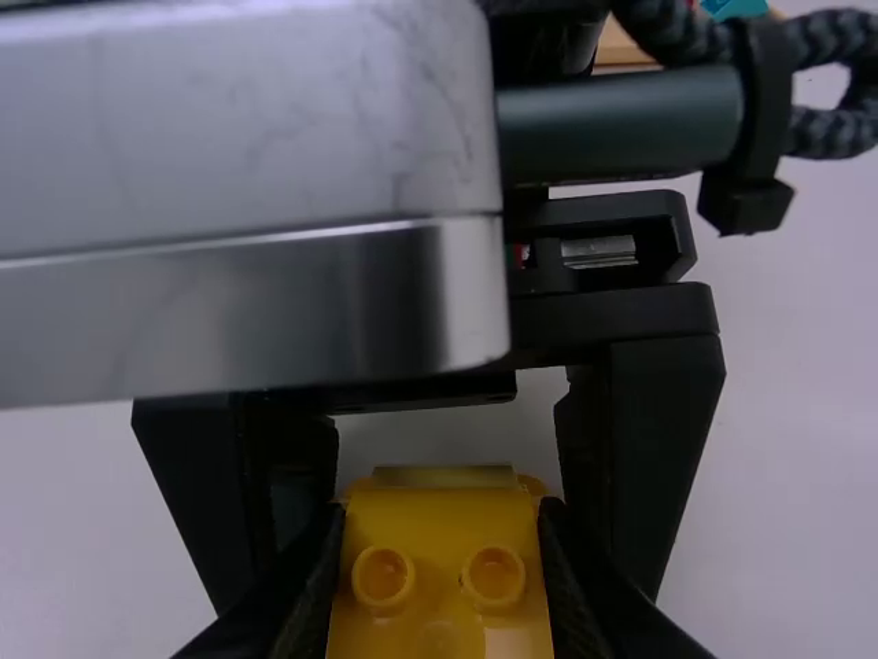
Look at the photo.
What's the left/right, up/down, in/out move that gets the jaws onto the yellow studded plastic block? Left: 0.1 centimetres, down: 0.1 centimetres and back: 0.9 centimetres.
